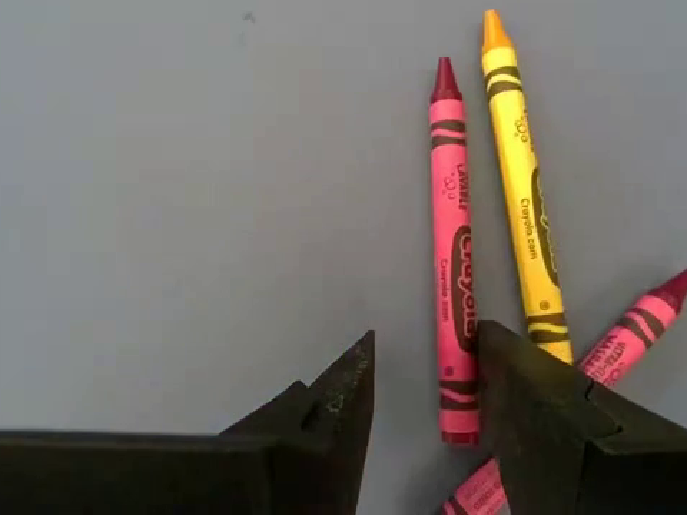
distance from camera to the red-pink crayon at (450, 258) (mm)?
103

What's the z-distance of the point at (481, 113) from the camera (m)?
0.115

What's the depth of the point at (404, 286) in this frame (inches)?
4.3

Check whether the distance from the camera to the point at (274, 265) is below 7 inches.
Yep.

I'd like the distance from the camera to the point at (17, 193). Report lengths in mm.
117

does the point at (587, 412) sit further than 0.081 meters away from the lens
Nope.

